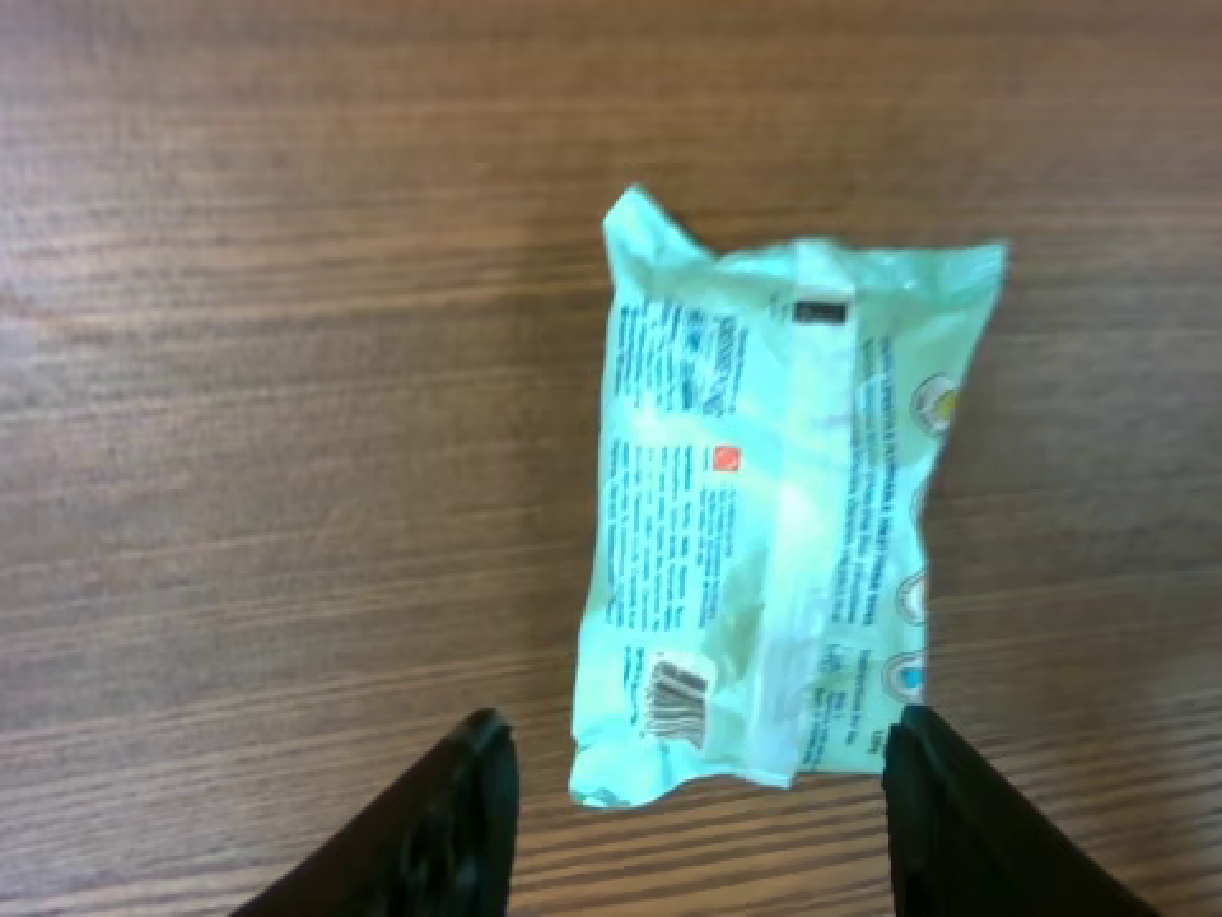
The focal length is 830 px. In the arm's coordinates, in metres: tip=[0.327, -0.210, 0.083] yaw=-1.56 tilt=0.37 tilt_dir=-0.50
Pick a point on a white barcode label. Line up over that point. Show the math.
White barcode label: at (681, 671)
Going straight down, the gripper lands at: (645, 609)
Offset right in the picture ≈ 0.007 m
Offset up in the picture ≈ -0.011 m
Picture right, in the arm's axes = (cos(yaw), sin(yaw)) = (cos(-1.56), sin(-1.56)) = (0.011, -1.000)
Picture up, in the arm's axes = (-sin(yaw), cos(yaw)) = (1.000, 0.011)
Move = offset right × picture right + offset up × picture up = 0.007 × (0.011, -1.000) + (-0.011) × (1.000, 0.011) = (-0.011, -0.007) m
New position = tip + move = (0.327, -0.210) + (-0.011, -0.007) = (0.316, -0.217) m
Length of the move = √((-0.011)² + (-0.007)²) = 0.013 m
Lined up before moving (within 0.02 m)? 0.013 < 0.02, so yes
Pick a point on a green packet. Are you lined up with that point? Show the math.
Green packet: at (793, 345)
Going straight down, the gripper lands at: (645, 609)
Offset right in the picture ≈ 0.026 m
Offset up in the picture ≈ 0.048 m
Picture right, in the arm's axes = (cos(yaw), sin(yaw)) = (cos(-1.56), sin(-1.56)) = (0.011, -1.000)
Picture up, in the arm's axes = (-sin(yaw), cos(yaw)) = (1.000, 0.011)
Move = offset right × picture right + offset up × picture up = 0.026 × (0.011, -1.000) + 0.048 × (1.000, 0.011) = (0.048, -0.025) m
New position = tip + move = (0.327, -0.210) + (0.048, -0.025) = (0.375, -0.235) m
Length of the move = √(0.048² + (-0.025)²) = 0.054 m
Lined up (within 0.02 m)? 0.054 ≥ 0.02, so no
